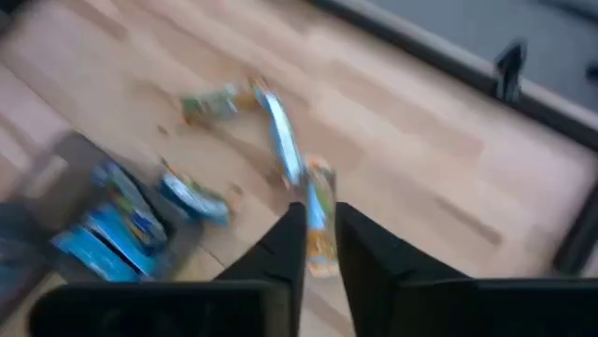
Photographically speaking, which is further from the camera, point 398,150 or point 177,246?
point 398,150

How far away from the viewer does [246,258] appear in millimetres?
66

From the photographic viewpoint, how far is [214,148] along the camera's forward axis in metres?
0.410

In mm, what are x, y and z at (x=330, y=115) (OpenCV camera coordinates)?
(44, -67, 401)

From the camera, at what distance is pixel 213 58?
44.9 centimetres

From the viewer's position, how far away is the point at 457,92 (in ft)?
1.261

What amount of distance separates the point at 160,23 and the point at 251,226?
0.356m

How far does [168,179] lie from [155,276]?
115 millimetres

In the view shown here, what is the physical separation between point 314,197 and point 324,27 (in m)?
0.252

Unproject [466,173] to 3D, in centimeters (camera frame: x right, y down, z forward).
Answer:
(20.0, 0.8, 35.7)

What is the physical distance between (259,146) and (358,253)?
33.1 cm

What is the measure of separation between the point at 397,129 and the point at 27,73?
58.2 cm

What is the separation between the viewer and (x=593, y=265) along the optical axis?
1.000 feet

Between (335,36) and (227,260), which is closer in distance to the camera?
(227,260)

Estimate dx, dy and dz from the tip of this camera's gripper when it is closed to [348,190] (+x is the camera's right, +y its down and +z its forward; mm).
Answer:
(53, 10, 262)

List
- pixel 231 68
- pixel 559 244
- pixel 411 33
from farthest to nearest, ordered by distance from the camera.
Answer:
1. pixel 231 68
2. pixel 411 33
3. pixel 559 244

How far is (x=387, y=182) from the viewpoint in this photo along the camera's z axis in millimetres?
367

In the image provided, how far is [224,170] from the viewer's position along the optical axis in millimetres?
399

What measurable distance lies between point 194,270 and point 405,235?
0.254 meters

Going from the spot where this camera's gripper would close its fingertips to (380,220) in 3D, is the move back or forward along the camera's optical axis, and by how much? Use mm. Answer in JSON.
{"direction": "forward", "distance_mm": 248}

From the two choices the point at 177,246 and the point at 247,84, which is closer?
the point at 177,246

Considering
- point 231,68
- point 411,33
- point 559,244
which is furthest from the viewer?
point 231,68

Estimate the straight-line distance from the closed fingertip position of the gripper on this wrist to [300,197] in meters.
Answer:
0.268

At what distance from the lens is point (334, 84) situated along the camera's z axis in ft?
1.349

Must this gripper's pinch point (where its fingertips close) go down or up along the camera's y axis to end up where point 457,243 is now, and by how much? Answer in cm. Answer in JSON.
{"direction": "down", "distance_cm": 6.7}

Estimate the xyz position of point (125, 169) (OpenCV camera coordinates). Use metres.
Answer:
(-0.220, 0.004, 0.390)

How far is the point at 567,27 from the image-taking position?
1.265 m
